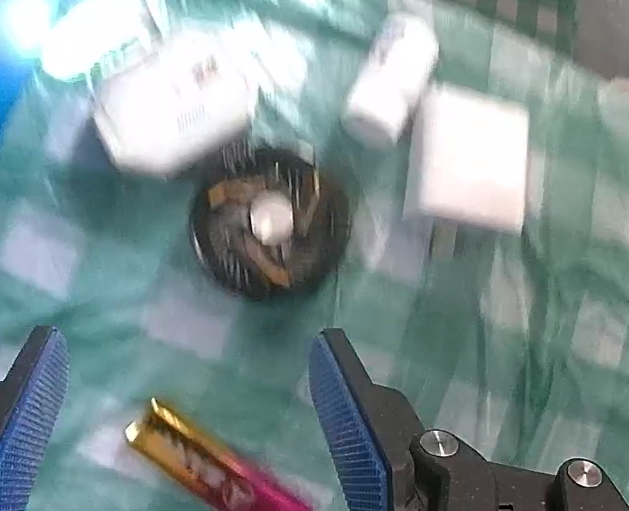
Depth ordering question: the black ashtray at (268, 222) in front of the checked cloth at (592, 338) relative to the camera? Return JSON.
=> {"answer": true}
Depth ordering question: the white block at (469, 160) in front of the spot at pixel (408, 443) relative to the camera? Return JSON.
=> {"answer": false}
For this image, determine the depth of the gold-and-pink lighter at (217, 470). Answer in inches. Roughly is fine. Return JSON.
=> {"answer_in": 7}
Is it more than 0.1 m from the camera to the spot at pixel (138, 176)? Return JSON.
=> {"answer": true}
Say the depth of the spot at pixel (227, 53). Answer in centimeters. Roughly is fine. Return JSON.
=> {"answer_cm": 20}
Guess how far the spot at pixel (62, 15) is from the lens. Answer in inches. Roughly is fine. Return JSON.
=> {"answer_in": 8}
